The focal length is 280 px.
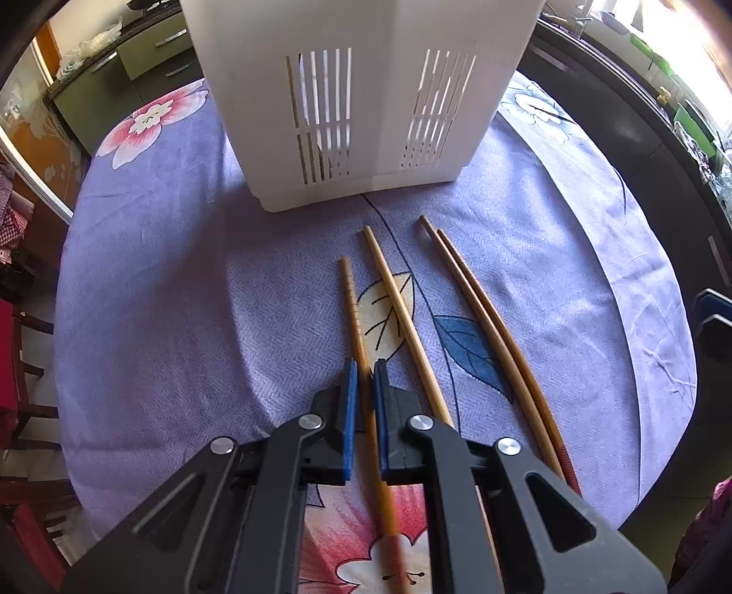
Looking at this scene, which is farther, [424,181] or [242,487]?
[424,181]

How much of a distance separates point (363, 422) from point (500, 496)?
77 millimetres

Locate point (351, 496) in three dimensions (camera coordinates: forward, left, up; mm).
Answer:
(109, 6, -93)

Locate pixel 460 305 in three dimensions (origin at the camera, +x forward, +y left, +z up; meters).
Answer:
(0.143, -0.051, -0.003)

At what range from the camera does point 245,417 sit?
0.387 feet

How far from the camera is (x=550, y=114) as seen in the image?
231mm

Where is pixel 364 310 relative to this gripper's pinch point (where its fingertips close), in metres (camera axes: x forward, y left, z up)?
(0.009, -0.001, 0.029)

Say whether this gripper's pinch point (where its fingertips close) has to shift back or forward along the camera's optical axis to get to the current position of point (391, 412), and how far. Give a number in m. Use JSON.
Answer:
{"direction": "back", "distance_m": 0.045}

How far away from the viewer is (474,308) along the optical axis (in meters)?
0.142

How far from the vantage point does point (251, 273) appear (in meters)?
0.143

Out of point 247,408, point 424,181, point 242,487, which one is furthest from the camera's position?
point 424,181

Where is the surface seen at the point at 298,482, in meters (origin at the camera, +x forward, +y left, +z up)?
(0.057, 0.016, -0.045)

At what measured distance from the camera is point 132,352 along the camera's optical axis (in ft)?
0.405

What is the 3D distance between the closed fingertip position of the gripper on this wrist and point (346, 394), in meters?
0.036

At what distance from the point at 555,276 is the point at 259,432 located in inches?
7.71

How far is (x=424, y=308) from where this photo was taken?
5.57 inches

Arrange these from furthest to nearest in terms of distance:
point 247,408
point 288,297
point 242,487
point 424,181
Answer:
point 424,181, point 288,297, point 247,408, point 242,487

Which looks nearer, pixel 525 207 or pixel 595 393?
pixel 595 393

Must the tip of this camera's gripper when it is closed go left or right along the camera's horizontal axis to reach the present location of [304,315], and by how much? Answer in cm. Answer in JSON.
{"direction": "left", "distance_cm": 2.9}

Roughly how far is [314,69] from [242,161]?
0.183 ft

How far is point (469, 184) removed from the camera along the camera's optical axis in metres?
0.172

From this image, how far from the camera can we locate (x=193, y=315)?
0.134 metres

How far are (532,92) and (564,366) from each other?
351mm

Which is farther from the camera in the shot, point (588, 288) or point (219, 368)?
point (588, 288)

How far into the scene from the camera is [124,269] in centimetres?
14.1

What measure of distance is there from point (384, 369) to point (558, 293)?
0.127 metres

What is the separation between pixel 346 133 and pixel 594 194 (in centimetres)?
24.0
